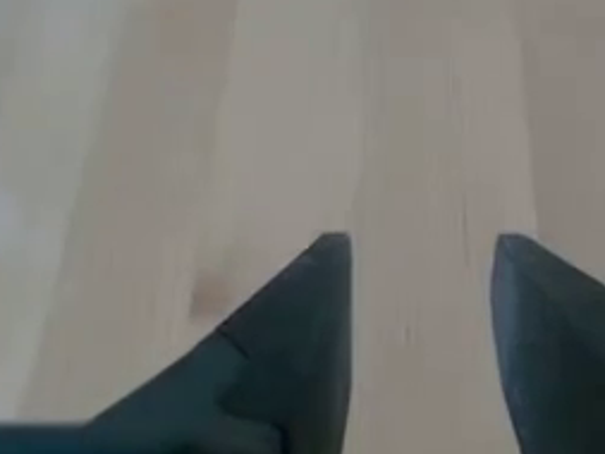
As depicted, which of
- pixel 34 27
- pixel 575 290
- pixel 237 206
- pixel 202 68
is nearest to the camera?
pixel 575 290

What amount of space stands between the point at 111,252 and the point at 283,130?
0.06m

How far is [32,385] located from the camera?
218 millimetres

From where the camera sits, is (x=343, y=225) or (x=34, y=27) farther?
(x=34, y=27)

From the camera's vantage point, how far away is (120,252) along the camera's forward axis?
0.23m

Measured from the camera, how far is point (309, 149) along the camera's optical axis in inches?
8.91

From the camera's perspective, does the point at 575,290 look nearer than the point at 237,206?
Yes

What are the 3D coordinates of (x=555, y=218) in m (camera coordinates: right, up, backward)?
(0.063, 0.002, -0.190)

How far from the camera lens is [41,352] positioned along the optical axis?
22.2 centimetres

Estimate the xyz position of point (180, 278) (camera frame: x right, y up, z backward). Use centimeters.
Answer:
(-3.3, -1.4, -21.9)

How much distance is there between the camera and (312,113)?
232 millimetres

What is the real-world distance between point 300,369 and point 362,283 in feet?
0.42

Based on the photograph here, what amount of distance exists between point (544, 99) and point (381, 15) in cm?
6.2

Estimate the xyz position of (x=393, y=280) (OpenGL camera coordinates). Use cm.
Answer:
(2.3, -1.3, -19.7)

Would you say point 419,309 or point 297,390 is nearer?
point 297,390

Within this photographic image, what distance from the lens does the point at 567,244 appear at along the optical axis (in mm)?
186

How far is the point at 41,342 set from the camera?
22.4 cm

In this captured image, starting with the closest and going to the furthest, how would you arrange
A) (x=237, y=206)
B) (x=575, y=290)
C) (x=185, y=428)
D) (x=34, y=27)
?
(x=185, y=428), (x=575, y=290), (x=237, y=206), (x=34, y=27)

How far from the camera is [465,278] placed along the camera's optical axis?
0.19 meters

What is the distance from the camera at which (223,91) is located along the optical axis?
249 millimetres

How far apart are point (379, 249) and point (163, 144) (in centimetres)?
8.3

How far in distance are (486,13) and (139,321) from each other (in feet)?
0.44
